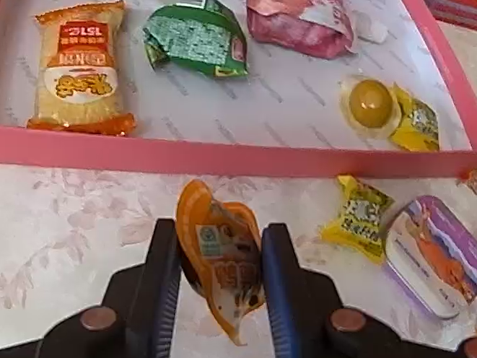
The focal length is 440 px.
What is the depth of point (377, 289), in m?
0.187
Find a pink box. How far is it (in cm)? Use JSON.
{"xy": [276, 120], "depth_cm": 23.7}
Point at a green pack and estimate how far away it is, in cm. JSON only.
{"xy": [200, 36], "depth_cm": 22.5}
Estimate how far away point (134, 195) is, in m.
0.195
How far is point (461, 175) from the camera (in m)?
0.235
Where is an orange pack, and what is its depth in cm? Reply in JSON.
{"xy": [80, 98], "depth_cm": 19.2}
